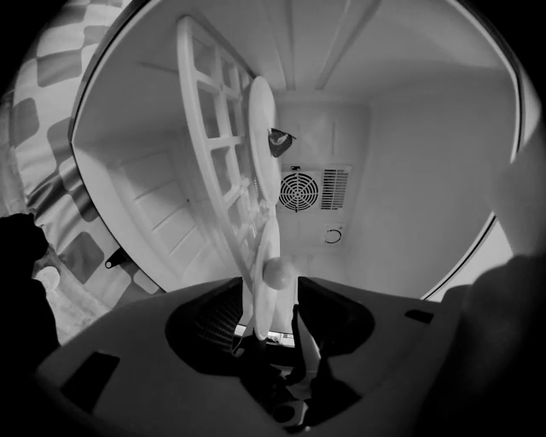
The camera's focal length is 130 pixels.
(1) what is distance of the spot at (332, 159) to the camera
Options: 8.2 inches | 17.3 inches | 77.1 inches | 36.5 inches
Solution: 8.2 inches
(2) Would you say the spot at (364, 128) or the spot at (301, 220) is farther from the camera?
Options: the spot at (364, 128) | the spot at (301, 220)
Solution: the spot at (301, 220)
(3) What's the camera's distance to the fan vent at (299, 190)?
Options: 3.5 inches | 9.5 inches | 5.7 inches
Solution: 9.5 inches
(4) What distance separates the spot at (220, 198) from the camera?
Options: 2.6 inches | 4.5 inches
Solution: 2.6 inches
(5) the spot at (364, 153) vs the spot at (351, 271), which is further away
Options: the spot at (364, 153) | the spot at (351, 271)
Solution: the spot at (351, 271)
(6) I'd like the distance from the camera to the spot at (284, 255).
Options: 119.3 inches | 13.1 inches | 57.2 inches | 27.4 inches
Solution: 13.1 inches
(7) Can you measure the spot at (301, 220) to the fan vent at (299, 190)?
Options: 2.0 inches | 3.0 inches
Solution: 3.0 inches
